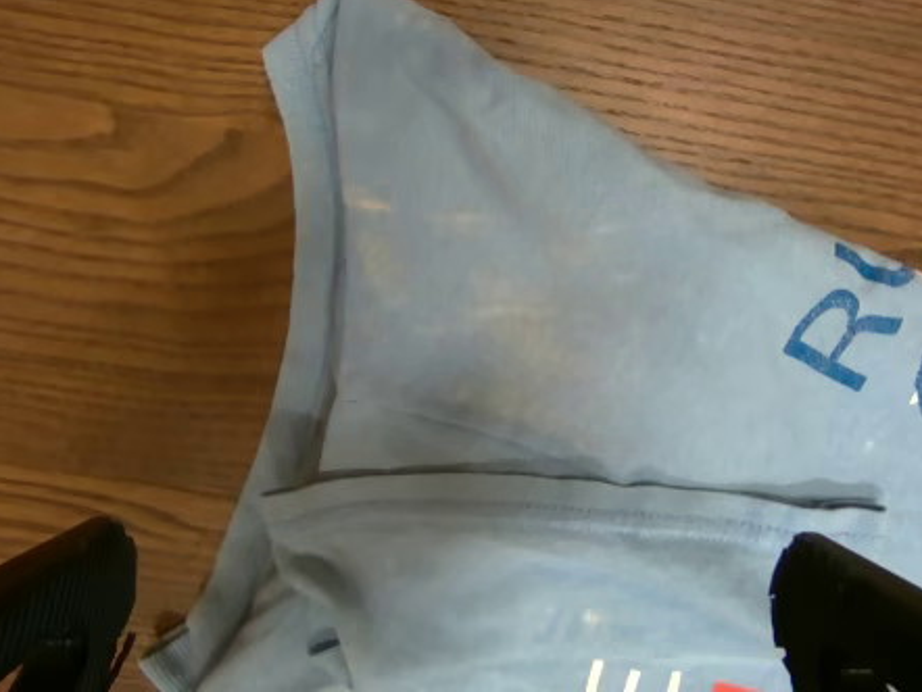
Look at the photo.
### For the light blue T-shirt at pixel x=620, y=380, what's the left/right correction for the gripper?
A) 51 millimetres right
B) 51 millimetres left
A

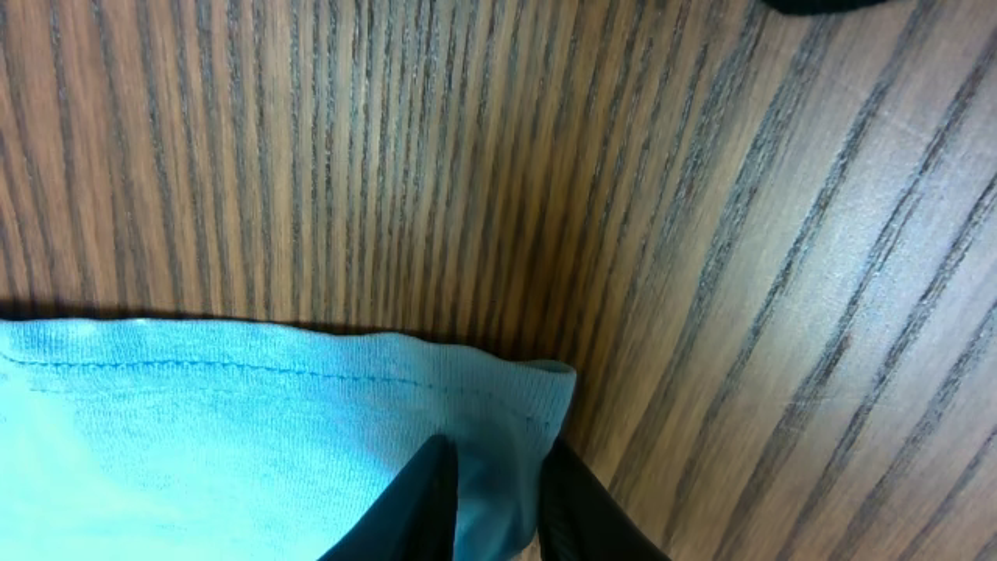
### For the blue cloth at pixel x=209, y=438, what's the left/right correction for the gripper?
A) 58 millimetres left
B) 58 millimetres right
A

